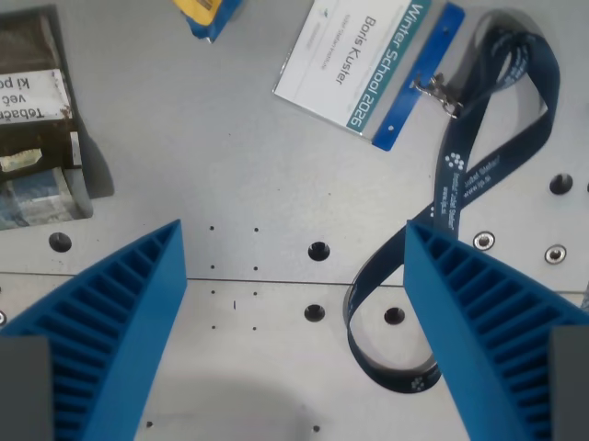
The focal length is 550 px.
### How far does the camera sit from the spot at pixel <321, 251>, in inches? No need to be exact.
Approx. 18 inches

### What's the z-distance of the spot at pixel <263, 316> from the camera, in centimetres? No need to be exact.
Approx. 49 centimetres

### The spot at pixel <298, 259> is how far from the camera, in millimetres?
Approx. 464 millimetres

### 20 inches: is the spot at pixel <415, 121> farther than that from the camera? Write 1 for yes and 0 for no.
0

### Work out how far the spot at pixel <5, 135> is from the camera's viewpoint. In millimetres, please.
Approx. 411 millimetres

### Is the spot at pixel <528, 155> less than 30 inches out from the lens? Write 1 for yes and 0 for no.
1

